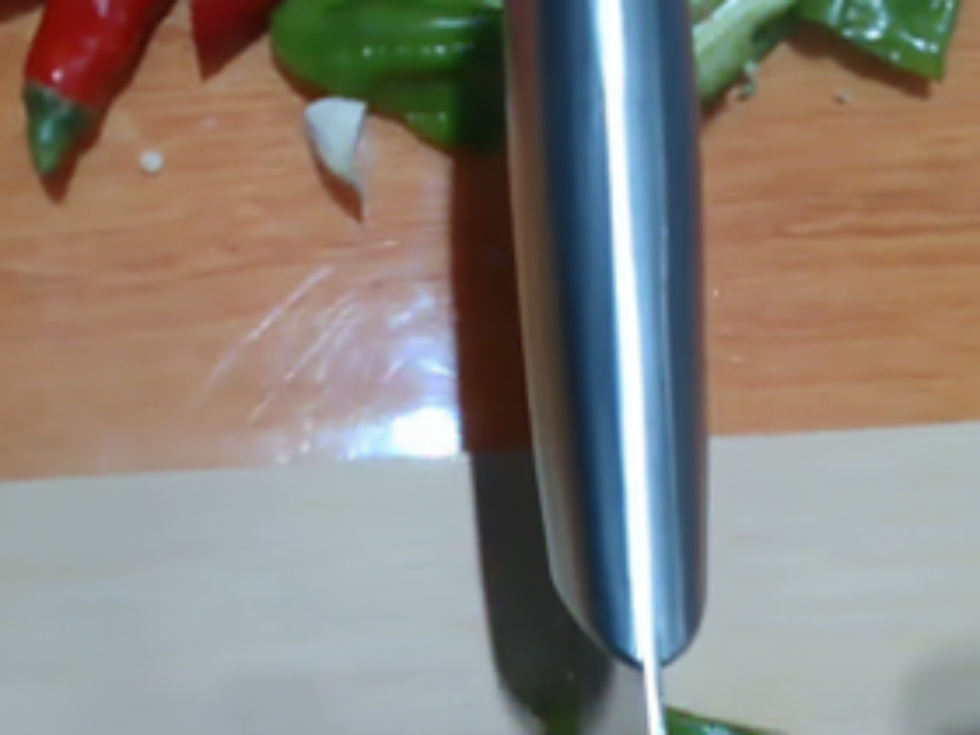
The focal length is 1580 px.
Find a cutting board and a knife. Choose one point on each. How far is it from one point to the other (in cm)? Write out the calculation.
Cutting board: at (176, 659), depth ≈ 27.6 cm
Knife: at (603, 162), depth ≈ 18.7 cm
Difference in the image plane ≈ 8.9 cm
Depth difference = 27.6 - 18.7 = 8.9 cm
Total distance = sqrt(difference in the image plane^2 + depth difference^2) = sqrt(8.9^2 + 8.9^2) = 12.6 cm
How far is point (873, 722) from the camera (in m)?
0.275
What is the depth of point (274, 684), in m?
0.275
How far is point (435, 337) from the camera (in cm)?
29.8
